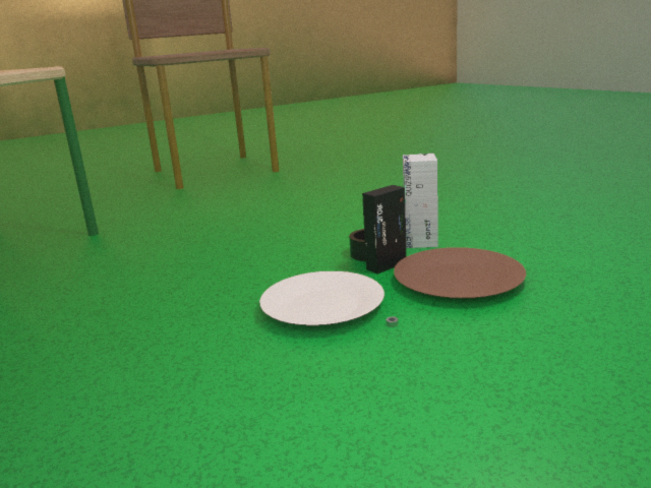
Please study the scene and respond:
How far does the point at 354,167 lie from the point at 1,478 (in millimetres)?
1706

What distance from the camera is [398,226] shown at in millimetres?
1231

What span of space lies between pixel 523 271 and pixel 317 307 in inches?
16.18

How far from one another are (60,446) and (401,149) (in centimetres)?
197.0

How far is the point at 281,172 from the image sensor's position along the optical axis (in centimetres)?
223.8

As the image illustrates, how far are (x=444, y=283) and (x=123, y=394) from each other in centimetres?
62.9

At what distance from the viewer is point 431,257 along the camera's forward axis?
4.128ft

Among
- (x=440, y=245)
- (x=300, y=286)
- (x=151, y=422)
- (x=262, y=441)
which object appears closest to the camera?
(x=262, y=441)

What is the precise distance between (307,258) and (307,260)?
13mm

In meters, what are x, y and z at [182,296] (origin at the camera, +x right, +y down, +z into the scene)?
(-0.296, 0.109, 1.193)

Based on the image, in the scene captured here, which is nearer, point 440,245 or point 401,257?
point 401,257

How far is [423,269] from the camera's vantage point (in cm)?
121.8

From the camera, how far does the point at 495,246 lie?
4.365 feet

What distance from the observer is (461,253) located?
126.3cm

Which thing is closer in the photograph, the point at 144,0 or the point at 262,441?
the point at 262,441

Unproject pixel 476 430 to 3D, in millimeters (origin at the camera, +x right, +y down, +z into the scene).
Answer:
(192, 237, 733)

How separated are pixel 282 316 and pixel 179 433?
320 mm

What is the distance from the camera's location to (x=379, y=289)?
1.101 meters

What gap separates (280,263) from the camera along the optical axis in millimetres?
1326

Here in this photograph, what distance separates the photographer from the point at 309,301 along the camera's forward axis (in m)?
1.116

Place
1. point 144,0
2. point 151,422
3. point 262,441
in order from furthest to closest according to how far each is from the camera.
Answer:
point 144,0 → point 151,422 → point 262,441

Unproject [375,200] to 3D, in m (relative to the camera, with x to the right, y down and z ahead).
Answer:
(0.103, -0.088, 1.174)

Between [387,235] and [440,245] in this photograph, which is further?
[440,245]
